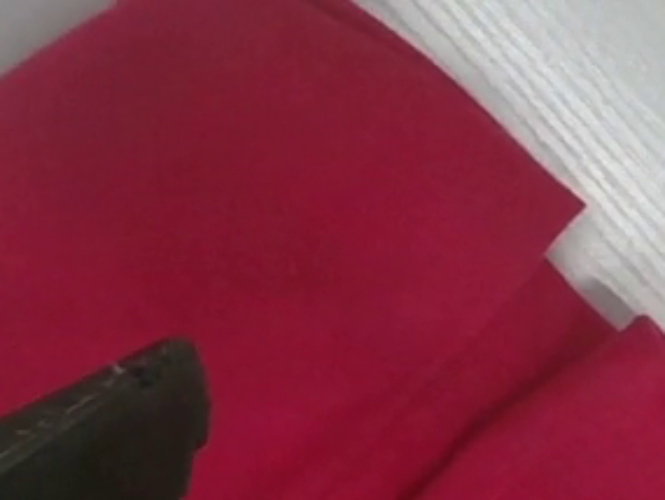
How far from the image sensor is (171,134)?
20.4 cm

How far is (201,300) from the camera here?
8.26 inches

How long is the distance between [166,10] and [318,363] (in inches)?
2.97

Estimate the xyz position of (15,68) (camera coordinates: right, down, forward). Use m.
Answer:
(-0.057, -0.034, 0.201)

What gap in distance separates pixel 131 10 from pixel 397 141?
5.6 centimetres

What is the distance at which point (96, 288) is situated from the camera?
209 millimetres

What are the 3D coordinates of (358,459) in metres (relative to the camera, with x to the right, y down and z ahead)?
(0.006, 0.044, 0.216)

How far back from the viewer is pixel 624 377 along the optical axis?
0.21 metres

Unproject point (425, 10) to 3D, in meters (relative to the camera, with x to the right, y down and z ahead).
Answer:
(0.019, -0.048, 0.200)

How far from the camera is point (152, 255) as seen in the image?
0.21m

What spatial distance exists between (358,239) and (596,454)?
0.07m

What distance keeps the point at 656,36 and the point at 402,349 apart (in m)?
0.09

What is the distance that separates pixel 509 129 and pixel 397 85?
2.5 centimetres

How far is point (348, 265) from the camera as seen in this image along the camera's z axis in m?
0.21

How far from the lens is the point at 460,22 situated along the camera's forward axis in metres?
0.20

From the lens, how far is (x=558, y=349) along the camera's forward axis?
21.3 cm

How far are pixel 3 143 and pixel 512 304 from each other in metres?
0.10

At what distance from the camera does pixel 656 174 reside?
0.680ft
